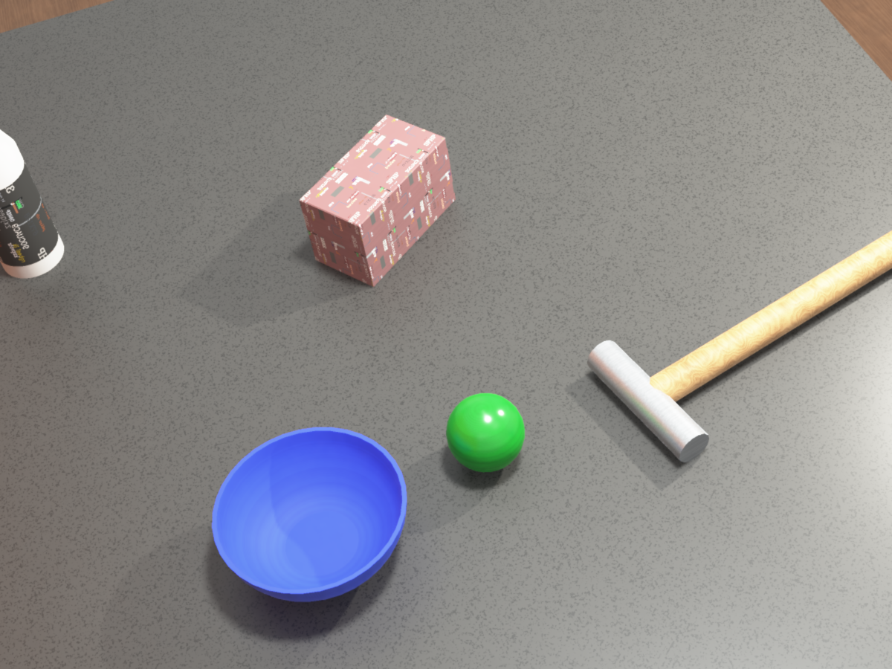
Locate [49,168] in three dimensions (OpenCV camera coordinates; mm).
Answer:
(-369, -155, 1300)

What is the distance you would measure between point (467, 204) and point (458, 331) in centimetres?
14.4

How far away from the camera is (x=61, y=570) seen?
1.007m

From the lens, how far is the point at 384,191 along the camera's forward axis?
1119 millimetres

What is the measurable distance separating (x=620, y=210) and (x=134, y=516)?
0.468 m

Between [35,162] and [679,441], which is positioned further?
[35,162]

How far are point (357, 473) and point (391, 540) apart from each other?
89 millimetres

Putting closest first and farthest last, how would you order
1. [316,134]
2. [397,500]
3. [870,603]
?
[870,603] < [397,500] < [316,134]

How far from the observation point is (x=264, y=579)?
961 mm

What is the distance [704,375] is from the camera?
102.7 cm

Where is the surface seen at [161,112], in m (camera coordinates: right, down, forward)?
(-0.272, -0.212, 1.333)

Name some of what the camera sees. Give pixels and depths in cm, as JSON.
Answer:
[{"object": "hammer", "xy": [728, 350], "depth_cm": 103.3}, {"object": "bowl", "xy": [310, 514], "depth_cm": 100.7}]

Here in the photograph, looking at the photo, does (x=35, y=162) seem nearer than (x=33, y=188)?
No

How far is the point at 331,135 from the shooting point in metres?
1.281

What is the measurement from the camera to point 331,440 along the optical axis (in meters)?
1.001

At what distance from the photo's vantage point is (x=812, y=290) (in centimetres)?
105.8

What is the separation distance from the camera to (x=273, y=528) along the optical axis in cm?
100.0

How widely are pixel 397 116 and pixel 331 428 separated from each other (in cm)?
39.8
